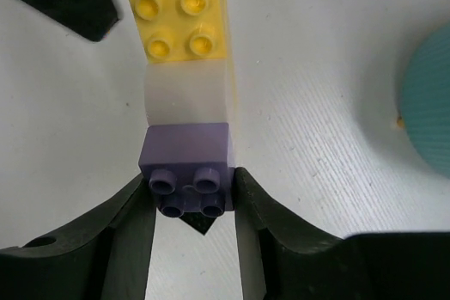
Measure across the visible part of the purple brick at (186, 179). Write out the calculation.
Real span ≈ 3.5 cm
Endpoints: (186, 125), (186, 211)
Span in pixels = 211 - 125 = 86 px
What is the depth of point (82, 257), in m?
0.061
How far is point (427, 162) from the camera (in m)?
0.269
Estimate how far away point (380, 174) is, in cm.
29.5
